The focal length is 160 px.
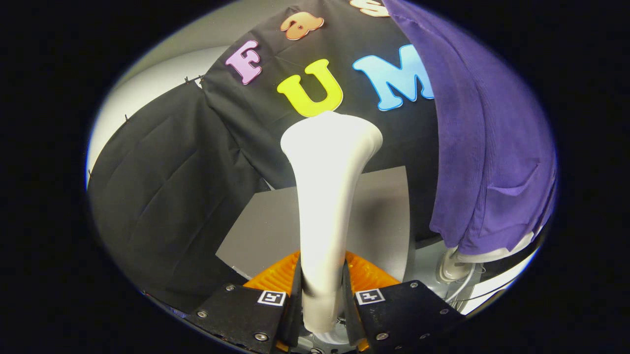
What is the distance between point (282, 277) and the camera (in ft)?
0.302

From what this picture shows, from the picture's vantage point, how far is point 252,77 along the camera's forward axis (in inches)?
25.03

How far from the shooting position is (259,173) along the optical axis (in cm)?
103.3

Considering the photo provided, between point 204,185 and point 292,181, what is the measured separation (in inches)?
22.12

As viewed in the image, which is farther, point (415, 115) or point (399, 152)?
point (399, 152)

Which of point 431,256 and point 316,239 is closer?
point 316,239

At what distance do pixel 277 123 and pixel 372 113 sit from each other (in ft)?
1.607

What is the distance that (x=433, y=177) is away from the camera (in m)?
0.613

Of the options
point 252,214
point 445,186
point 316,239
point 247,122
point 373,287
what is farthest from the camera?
point 247,122

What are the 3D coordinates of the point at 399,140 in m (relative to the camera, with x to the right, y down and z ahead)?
(0.332, -0.205, 0.597)

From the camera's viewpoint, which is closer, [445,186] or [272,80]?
[445,186]

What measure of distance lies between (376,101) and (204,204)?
3.569 feet

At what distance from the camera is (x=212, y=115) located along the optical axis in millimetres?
792

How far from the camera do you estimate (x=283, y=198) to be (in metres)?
0.454

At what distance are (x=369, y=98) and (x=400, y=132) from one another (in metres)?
0.205

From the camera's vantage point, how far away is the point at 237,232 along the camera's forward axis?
0.445 meters

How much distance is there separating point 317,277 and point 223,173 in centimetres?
98.4

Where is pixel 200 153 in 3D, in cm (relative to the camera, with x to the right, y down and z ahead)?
(-71.8, -20.6, 76.0)

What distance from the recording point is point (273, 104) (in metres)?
0.726

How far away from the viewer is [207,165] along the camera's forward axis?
2.616 ft

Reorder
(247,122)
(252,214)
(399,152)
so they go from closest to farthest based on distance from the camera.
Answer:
(252,214), (399,152), (247,122)

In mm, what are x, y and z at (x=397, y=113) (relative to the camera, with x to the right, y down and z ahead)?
(311, -322, 534)

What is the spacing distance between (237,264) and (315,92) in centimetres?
80.8
